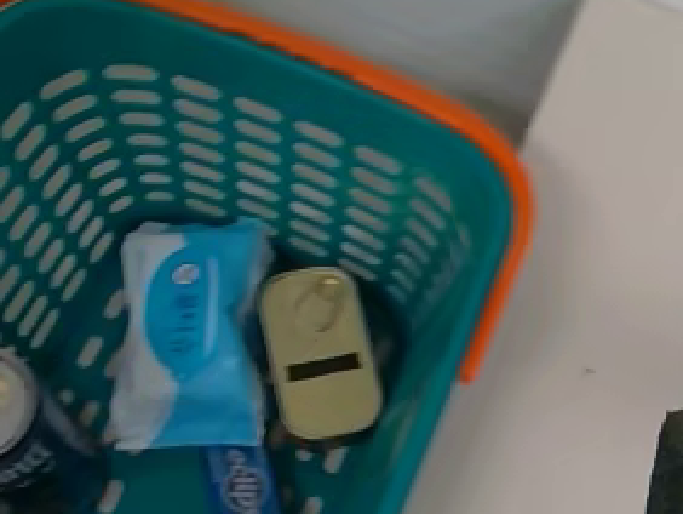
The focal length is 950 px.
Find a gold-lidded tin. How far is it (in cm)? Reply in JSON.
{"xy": [323, 352], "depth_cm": 54.0}
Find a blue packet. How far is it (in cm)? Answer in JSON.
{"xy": [185, 333], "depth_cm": 52.7}
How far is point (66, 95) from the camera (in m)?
0.483
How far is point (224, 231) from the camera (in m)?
0.564
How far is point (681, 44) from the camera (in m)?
0.517
